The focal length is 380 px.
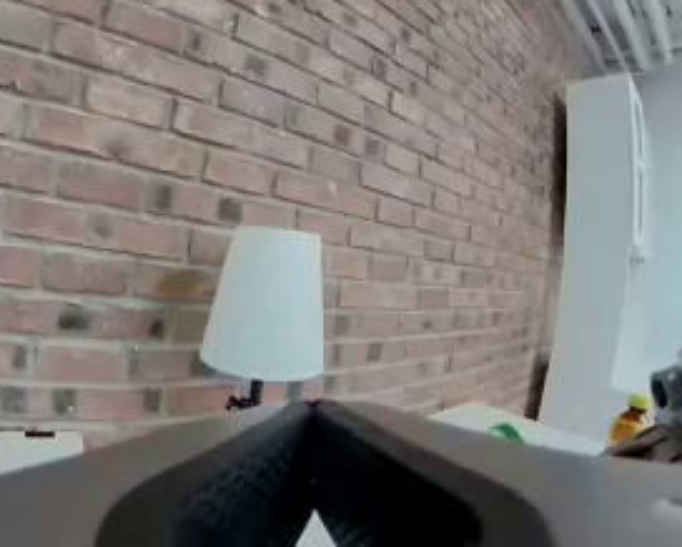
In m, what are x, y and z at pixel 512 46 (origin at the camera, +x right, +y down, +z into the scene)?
(0.625, -0.788, 1.138)

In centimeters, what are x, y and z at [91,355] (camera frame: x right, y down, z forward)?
(-32.5, 11.6, 44.2)

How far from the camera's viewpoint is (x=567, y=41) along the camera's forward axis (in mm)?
1585

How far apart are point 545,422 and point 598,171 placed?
0.982 metres

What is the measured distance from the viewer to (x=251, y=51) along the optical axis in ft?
1.733

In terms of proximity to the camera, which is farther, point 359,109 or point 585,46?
point 585,46

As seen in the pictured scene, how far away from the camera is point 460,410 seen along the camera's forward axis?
99.2cm

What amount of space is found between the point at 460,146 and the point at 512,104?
1.347 feet

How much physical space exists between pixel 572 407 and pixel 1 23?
1.823m

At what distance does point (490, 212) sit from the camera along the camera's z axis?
3.527ft

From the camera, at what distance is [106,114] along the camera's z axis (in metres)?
0.408

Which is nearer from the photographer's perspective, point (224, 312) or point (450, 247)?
point (224, 312)

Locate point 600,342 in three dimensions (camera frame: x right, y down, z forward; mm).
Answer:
(940, 271, 1247)

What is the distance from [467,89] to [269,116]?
65.9 cm

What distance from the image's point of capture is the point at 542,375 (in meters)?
1.549

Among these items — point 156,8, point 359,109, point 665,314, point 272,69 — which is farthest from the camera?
point 665,314

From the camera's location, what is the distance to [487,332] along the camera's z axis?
1140mm

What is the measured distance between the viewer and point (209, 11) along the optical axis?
47.0 centimetres

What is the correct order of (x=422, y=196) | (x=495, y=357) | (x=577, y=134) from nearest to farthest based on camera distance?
1. (x=422, y=196)
2. (x=495, y=357)
3. (x=577, y=134)

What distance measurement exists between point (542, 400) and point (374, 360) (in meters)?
0.974

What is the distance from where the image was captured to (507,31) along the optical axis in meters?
1.108

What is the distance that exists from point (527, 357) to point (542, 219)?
0.534 m

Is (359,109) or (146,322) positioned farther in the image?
(359,109)
